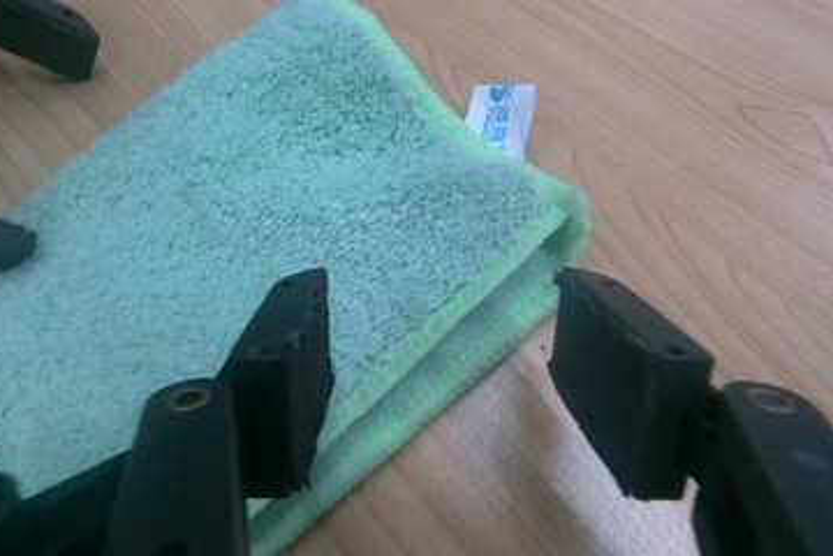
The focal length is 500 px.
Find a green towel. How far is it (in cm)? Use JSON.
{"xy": [297, 163], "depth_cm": 14.1}
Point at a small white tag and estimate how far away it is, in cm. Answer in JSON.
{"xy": [500, 110], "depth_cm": 15.1}
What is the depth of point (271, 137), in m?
0.14
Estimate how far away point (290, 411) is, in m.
0.07
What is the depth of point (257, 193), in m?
0.14
